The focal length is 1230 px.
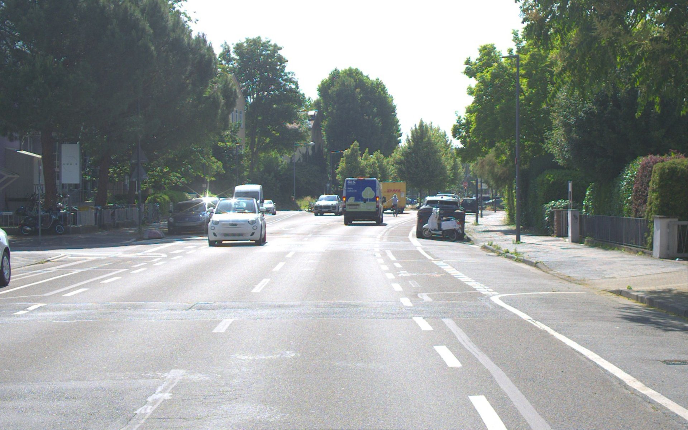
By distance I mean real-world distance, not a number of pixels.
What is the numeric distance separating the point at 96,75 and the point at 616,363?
39.1 m

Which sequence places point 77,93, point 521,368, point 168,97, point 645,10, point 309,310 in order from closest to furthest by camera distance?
point 521,368, point 309,310, point 645,10, point 77,93, point 168,97

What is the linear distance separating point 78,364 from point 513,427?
4384 mm

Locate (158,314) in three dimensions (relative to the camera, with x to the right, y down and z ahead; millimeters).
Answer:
(-2301, 1304, 15469)

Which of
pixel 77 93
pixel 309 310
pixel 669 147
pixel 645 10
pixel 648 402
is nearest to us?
pixel 648 402

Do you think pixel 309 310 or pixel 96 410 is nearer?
pixel 96 410

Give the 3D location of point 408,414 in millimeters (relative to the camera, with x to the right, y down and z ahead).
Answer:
(458, 1387, 8414)

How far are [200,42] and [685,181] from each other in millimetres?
28888

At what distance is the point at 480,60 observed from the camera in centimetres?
5637

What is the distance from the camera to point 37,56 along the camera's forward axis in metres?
48.0

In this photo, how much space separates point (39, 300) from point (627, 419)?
443 inches

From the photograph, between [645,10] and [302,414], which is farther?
[645,10]

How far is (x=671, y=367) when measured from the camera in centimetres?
1093

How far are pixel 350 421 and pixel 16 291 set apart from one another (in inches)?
503

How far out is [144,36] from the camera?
1918 inches

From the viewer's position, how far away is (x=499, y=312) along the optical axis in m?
16.0

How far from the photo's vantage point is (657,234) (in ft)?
97.7

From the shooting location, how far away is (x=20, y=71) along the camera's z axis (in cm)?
4647

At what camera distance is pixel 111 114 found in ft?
161

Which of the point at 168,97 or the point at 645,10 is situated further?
the point at 168,97

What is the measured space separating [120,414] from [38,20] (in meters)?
40.8

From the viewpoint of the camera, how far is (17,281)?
22052 millimetres

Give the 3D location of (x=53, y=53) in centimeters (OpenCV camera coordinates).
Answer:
(-1131, -613, 4821)
